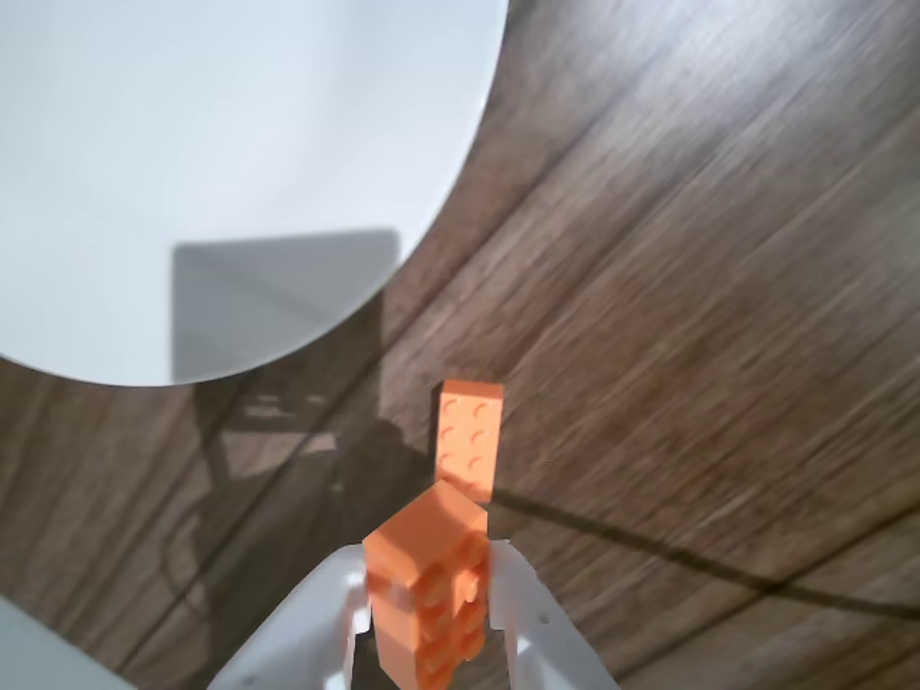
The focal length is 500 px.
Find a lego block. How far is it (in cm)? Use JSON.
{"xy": [470, 406], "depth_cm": 12.9}
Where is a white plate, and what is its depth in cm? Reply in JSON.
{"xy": [224, 168], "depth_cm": 13.5}
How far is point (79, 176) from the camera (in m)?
0.14
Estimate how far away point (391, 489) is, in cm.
17.0
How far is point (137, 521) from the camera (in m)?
0.19
